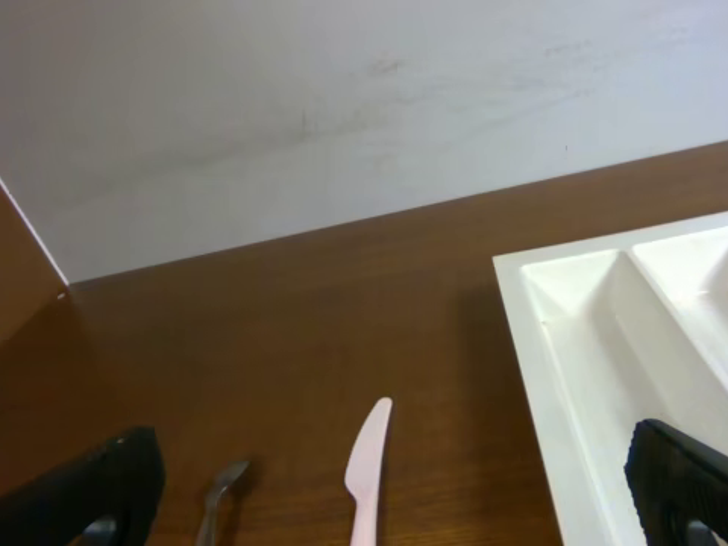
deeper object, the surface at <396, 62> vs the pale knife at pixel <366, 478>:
The surface at <396, 62>
